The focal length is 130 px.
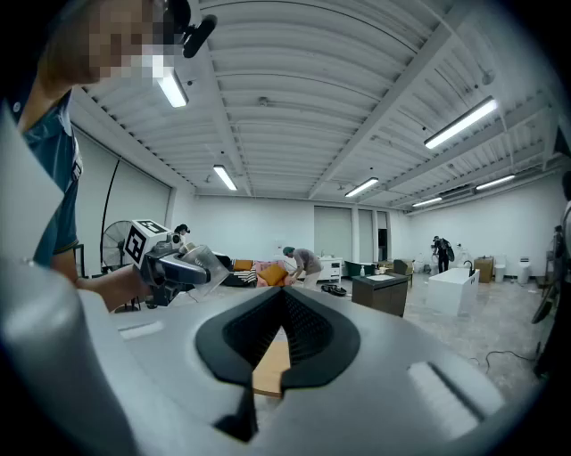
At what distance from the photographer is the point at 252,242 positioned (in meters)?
4.261

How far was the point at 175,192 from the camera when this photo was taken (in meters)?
3.209

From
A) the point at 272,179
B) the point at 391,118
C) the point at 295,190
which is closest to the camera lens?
the point at 391,118

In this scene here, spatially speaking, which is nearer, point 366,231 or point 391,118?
point 391,118

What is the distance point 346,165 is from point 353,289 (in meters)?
2.466

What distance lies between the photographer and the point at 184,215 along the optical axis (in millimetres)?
3663

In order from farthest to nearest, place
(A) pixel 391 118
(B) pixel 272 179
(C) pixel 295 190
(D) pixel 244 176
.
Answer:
1. (C) pixel 295 190
2. (B) pixel 272 179
3. (D) pixel 244 176
4. (A) pixel 391 118

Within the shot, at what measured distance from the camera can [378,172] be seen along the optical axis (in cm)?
275.9

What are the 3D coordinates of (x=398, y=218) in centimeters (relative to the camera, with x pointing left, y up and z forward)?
(-507.9, 26.7, 507.5)

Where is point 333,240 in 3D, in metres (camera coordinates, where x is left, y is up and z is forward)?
(-1.700, -0.552, 4.660)

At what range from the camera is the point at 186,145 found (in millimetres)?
2012

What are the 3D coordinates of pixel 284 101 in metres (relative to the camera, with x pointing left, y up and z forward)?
(0.016, 1.512, 1.332)

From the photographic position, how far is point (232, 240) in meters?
4.204

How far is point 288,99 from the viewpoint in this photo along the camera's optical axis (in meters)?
1.292

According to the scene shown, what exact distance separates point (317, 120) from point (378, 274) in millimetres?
2579

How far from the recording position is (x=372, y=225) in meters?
4.964

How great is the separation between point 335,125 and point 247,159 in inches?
71.05

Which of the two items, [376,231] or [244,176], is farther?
[376,231]

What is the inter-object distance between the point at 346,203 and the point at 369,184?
7.116ft

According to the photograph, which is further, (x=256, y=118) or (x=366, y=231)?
(x=366, y=231)

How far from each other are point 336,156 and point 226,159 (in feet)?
7.489

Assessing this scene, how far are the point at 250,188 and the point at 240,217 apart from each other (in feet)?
3.409

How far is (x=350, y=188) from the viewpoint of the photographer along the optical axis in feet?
12.643
